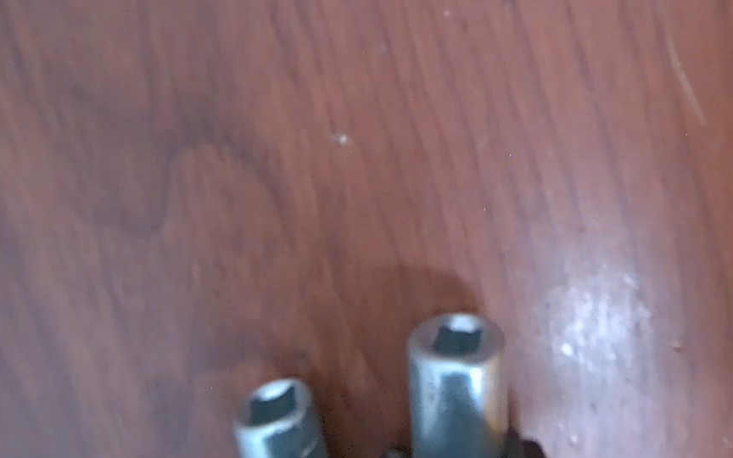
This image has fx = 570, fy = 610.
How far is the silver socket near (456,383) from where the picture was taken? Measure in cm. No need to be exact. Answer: 8
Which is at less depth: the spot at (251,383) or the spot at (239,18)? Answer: spot at (239,18)
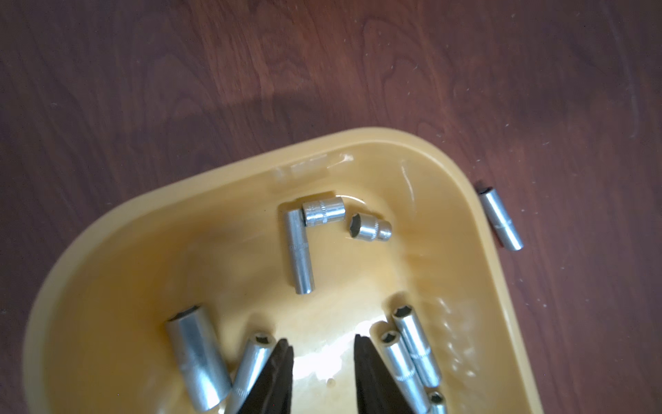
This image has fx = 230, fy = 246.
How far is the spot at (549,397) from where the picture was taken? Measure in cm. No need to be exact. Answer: 18
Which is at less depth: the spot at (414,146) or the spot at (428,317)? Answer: spot at (414,146)
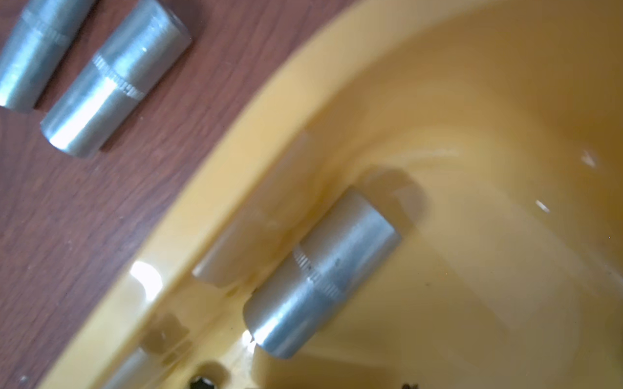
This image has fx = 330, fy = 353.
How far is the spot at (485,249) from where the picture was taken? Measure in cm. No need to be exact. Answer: 9
